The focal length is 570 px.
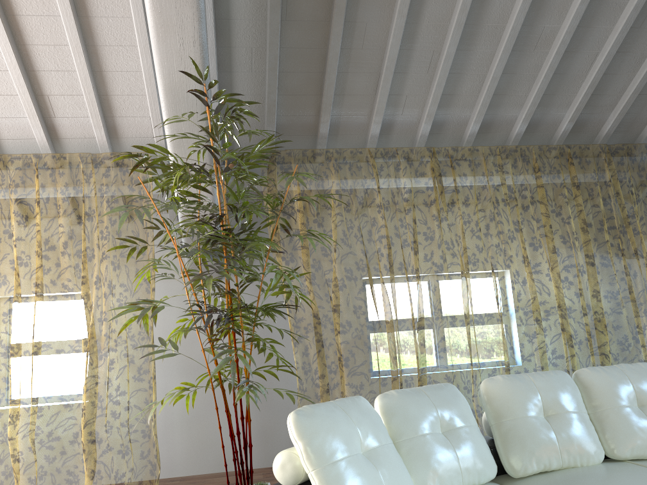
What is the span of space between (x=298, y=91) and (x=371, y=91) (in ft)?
1.86

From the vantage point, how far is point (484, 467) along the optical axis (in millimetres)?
2341

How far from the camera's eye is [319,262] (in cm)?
1071

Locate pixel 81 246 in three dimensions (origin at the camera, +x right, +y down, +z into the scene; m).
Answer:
(-4.92, 0.09, 11.57)

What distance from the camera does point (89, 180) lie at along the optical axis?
1120 cm

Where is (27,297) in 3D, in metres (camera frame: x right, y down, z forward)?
(-5.90, 1.10, 11.35)

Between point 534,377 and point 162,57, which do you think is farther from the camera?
point 162,57

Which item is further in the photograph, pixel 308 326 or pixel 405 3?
pixel 308 326

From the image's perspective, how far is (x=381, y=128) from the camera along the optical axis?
4714 millimetres

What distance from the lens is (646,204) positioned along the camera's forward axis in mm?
9828

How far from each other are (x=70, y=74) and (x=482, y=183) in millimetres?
7647

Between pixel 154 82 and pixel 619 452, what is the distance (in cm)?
355

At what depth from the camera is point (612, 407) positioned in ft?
8.44

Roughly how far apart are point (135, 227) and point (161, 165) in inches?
342

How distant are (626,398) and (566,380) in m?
0.27

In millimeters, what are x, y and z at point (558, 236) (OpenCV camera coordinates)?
(4090, -112, 9899)

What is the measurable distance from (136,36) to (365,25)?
5.00 feet

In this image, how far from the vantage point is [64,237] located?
11.4 m

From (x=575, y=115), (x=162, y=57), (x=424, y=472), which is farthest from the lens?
(x=575, y=115)

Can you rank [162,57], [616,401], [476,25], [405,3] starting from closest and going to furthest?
[616,401]
[162,57]
[405,3]
[476,25]

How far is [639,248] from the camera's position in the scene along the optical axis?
9542 mm

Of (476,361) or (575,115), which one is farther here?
(476,361)

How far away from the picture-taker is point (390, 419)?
2.32 metres
